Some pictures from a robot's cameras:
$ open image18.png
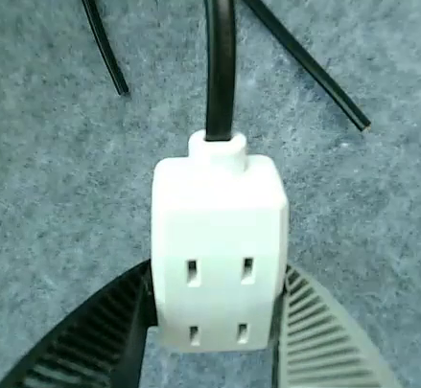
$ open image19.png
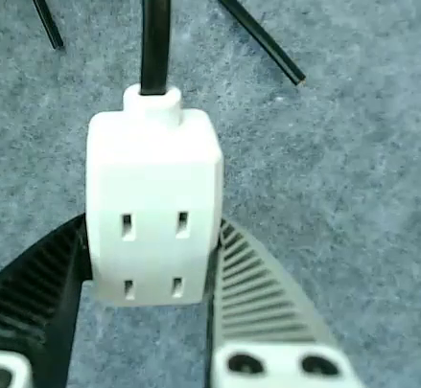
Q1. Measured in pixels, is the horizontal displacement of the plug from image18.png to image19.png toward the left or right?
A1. left

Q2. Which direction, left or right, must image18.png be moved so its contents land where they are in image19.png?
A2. left

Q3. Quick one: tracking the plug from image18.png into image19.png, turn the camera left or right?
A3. left

